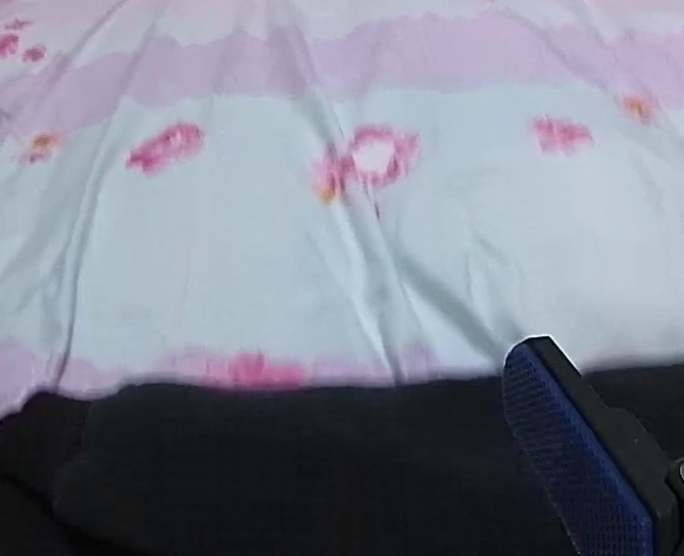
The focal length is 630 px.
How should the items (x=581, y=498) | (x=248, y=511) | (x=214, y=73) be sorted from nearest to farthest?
(x=581, y=498)
(x=248, y=511)
(x=214, y=73)

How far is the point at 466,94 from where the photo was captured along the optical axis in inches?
19.64

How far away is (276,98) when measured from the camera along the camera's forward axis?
526 mm

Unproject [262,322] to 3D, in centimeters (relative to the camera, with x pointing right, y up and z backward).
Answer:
(-4.6, -2.7, -37.1)

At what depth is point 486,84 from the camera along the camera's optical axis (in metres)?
0.506

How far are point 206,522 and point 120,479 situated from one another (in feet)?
0.146

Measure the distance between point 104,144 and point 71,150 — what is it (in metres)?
0.058

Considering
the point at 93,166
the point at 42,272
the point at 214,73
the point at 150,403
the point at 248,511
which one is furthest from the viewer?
the point at 214,73

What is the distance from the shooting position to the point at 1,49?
684mm

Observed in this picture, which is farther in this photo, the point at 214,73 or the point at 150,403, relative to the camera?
the point at 214,73

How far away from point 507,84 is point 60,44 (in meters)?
0.527

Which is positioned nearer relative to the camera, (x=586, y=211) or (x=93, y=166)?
(x=586, y=211)

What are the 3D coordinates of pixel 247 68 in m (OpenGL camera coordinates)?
(-0.088, 0.197, -0.566)

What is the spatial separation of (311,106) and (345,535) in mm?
364

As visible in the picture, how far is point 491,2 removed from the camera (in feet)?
2.029

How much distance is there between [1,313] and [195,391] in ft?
0.573

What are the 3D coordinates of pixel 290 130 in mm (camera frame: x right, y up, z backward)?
(-41, 118, -491)

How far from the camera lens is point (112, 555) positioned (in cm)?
24.0

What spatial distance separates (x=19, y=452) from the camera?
0.868ft

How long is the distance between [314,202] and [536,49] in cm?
28.0

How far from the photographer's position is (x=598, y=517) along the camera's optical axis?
8.2 centimetres

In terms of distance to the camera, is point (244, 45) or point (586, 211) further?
point (244, 45)

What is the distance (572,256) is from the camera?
37.8 cm
